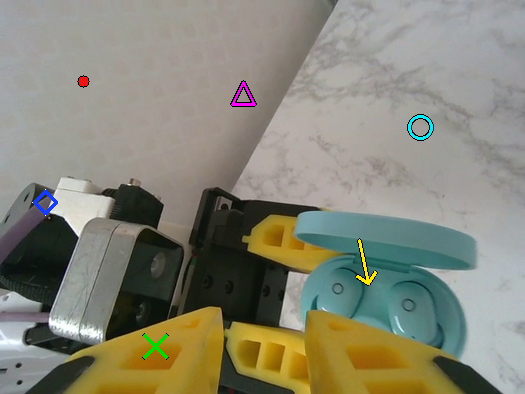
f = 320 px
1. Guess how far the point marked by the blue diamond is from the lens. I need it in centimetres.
about 13.9 cm
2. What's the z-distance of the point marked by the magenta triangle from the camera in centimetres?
about 73.2 cm
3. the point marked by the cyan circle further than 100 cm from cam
no
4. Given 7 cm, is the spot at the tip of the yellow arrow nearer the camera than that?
no
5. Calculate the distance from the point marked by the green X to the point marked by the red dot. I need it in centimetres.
about 60.8 cm
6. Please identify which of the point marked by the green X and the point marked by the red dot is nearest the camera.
the point marked by the green X
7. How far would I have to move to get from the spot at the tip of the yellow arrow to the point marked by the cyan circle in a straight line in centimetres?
about 40.0 cm
